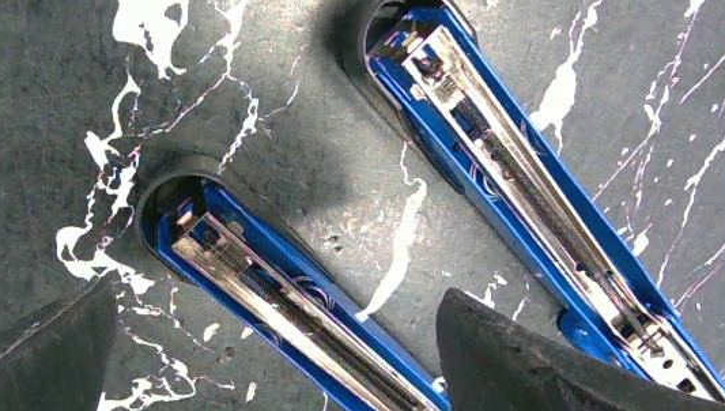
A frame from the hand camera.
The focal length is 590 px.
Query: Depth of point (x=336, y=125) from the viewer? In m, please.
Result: 0.172 m
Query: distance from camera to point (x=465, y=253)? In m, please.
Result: 0.203 m
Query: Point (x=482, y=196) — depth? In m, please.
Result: 0.167 m
